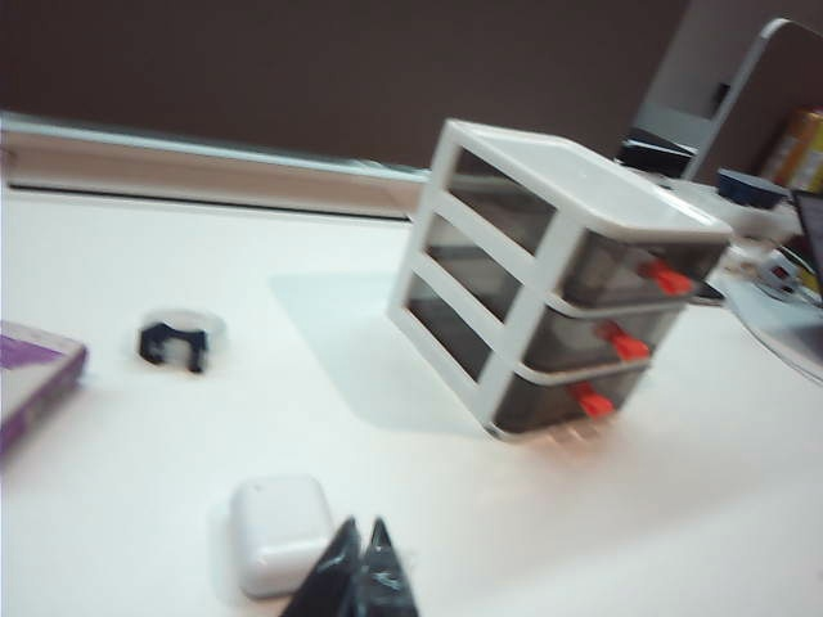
Question: Is the earphone case @ [277, 530] left or right of the robot hand?
Answer: left

Question: I need the approach-axis distance from the fingertips to the earphone case @ [277, 530]. (Unit: millimeters)
Answer: approximately 104 mm

